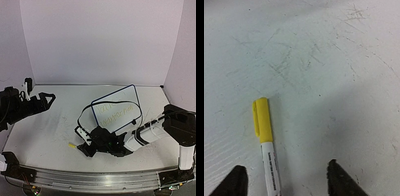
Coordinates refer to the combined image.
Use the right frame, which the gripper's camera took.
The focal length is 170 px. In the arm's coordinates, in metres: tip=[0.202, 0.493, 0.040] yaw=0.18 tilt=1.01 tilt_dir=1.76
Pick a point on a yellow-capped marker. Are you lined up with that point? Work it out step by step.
Yellow-capped marker: pixel (264, 132)
Spot straight below the gripper: (290, 176)
Error right in the image ≈ -0.023 m
Error up in the image ≈ 0.038 m
Image right, in the arm's axes = (cos(yaw), sin(yaw)) = (cos(0.18), sin(0.18)) = (0.984, 0.179)
Image up, in the arm's axes = (-sin(yaw), cos(yaw)) = (-0.179, 0.984)
Move = error right × image right + error up × image up = -0.023 × (0.984, 0.179) + 0.038 × (-0.179, 0.984) = (-0.029, 0.033) m
New position = tip + move = (0.202, 0.493) + (-0.029, 0.033) = (0.173, 0.526) m
Length of the move = √((-0.029)² + 0.033²) = 0.044 m
Lined up (within 0.02 m)? 0.044 ≥ 0.02, so no
